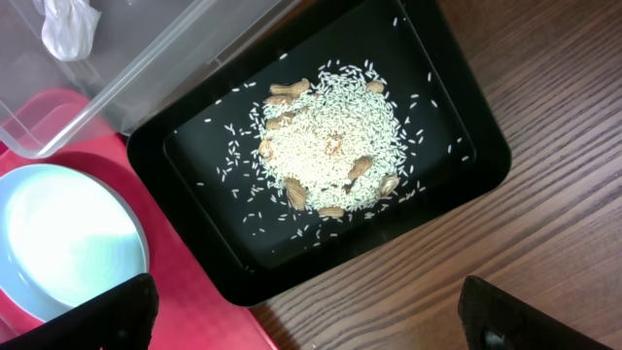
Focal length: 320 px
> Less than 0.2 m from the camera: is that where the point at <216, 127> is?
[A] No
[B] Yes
A
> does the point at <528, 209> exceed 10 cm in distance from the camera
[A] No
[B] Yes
B
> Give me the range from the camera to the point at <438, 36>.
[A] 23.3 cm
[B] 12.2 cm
A
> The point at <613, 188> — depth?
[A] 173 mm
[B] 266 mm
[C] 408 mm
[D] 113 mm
B
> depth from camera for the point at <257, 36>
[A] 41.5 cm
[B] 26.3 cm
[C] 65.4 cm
B
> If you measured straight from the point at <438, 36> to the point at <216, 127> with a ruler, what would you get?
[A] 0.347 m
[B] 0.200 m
B
